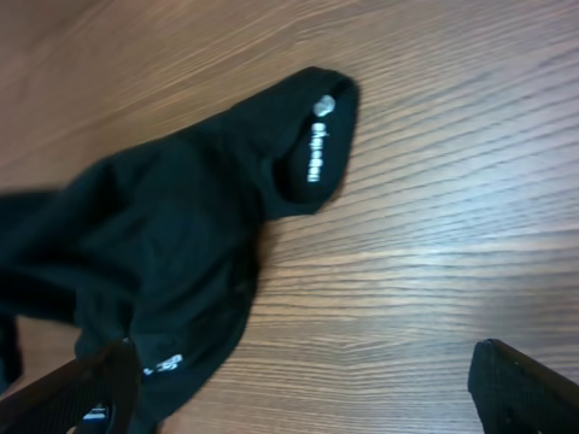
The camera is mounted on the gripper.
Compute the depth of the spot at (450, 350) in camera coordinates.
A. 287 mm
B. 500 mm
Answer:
A.
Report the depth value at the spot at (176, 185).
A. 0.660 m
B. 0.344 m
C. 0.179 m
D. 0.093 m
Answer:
B.
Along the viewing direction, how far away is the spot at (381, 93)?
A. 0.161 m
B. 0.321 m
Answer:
B.
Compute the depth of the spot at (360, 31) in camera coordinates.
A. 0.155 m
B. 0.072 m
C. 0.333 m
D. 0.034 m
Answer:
C.
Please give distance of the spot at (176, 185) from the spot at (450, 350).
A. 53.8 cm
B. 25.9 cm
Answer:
B.
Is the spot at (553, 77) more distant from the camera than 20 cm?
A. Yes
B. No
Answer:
A.
